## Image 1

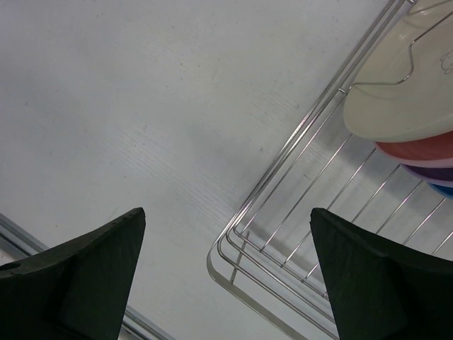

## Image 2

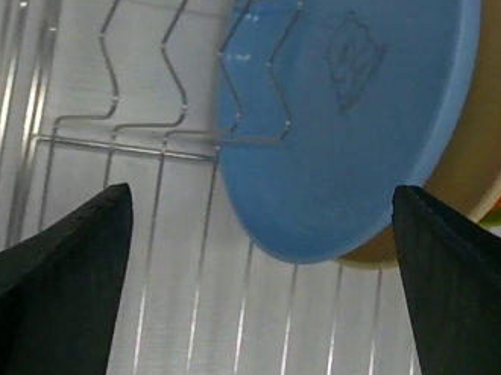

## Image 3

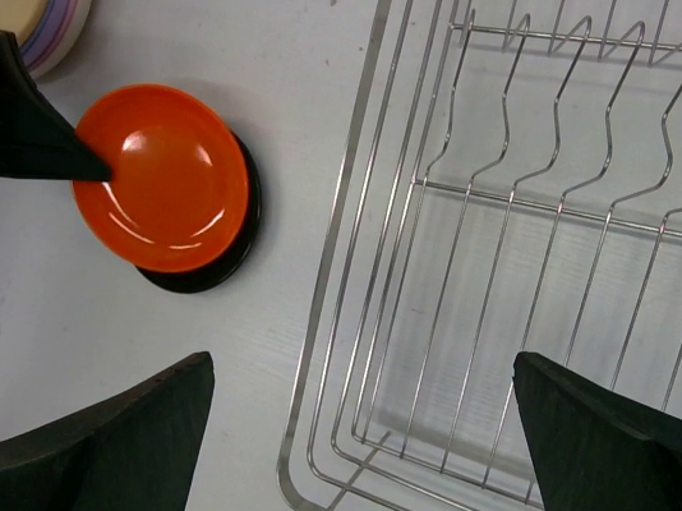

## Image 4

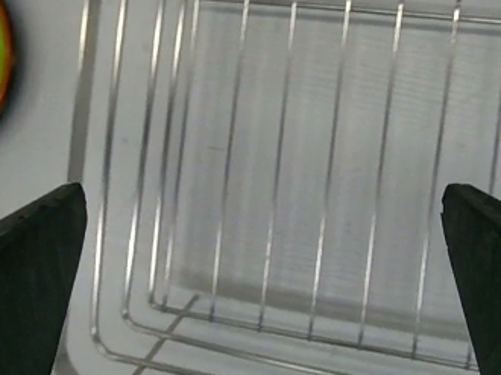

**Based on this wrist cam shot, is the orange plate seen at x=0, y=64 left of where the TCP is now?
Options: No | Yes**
Yes

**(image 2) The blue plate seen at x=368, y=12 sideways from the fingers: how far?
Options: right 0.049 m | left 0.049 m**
right 0.049 m

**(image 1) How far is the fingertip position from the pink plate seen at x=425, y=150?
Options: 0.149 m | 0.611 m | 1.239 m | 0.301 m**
0.149 m

